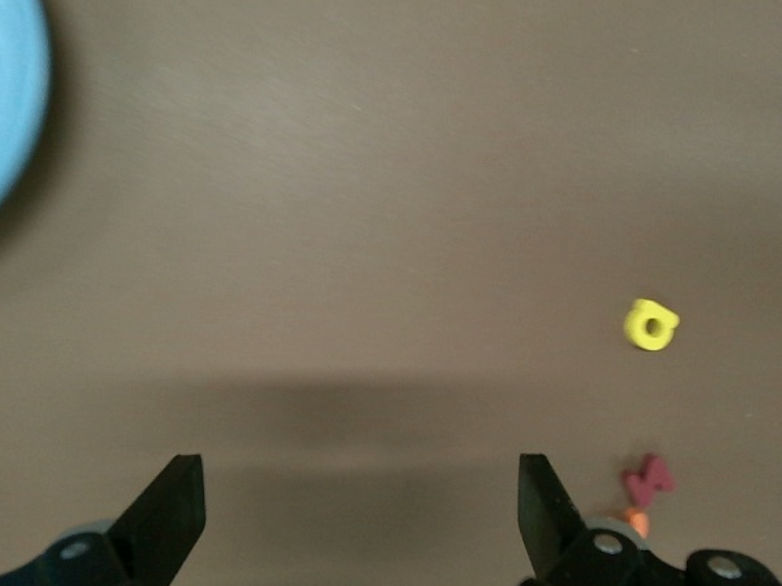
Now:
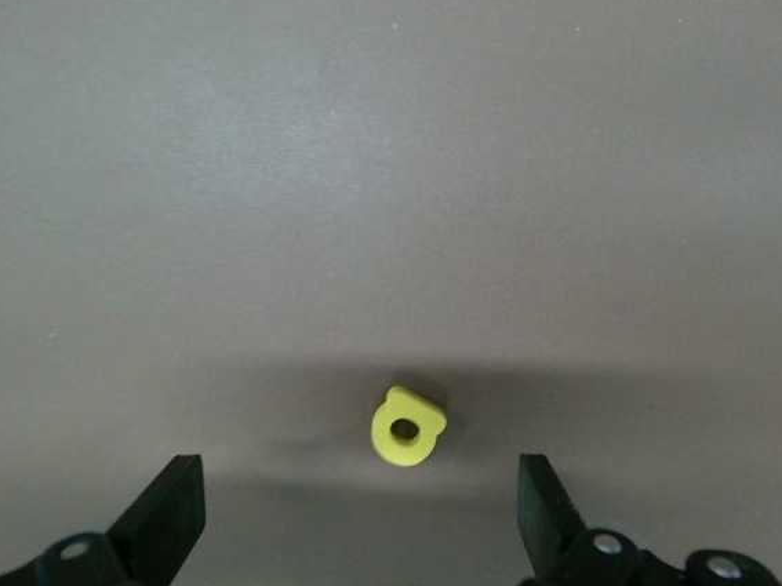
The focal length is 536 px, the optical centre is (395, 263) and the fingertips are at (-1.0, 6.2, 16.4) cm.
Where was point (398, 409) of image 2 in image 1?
[648, 312]
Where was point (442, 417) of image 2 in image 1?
[676, 316]
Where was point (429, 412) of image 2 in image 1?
[668, 313]
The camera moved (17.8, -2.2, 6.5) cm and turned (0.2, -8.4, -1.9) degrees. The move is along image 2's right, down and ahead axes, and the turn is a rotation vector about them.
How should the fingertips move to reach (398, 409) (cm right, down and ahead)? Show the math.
Same point in image 1: (648, 312)
Lens distortion: small
Corrected for the turn = (648, 312) rotated by (-0.2, 8.4, 1.9) degrees = (750, 329)
Shift in x = 750 − 398 = 352 px
Pixels from centre = 750 − 395 = 355 px
Depth = (focal length × move right − pixels from centre × move ahead) / shift = (536 × 17.8 − 355 × 6.5) / 352 = (9540.8 − 2307.5) / 352 = 7233.3 / 352 = 20.5 cm
Right of the camera = (x − centre x) × depth / focal length = (398 − 395) × 20.5 / 536 = 0.1 cm
Down from the camera = (y − centre y) × depth / focal length = (409 − 263) × 20.5 / 536 = 5.6 cm
Offset = (right, down, depth) − fingertips = (0.1, 5.6, 20.5) − (-1.0, 6.2, 16.4) = (1.1, -0.6, 4.1) cm
Between the fingers? no
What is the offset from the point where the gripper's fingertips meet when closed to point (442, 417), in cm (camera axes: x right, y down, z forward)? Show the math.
Same point in image 1: (676, 316)
Lens distortion: small
Corrected for the turn = (676, 316) rotated by (-0.2, 8.4, 1.9) degrees = (783, 335)
Shift in x = 783 − 442 = 341 px
Pixels from centre = 783 − 395 = 388 px
Depth = (focal length × move right − pixels from centre × move ahead) / shift = (536 × 17.8 − 388 × 6.5) / 341 = (9540.8 − 2522) / 341 = 7018.8 / 341 = 20.6 cm
Right of the camera = (x − centre x) × depth / focal length = (442 − 395) × 20.6 / 536 = 1.8 cm
Down from the camera = (y − centre y) × depth / focal length = (417 − 263) × 20.6 / 536 = 5.9 cm
Offset = (right, down, depth) − fingertips = (1.8, 5.9, 20.6) − (-1.0, 6.2, 16.4) = (2.8, -0.3, 4.2) cm
Between the fingers? no
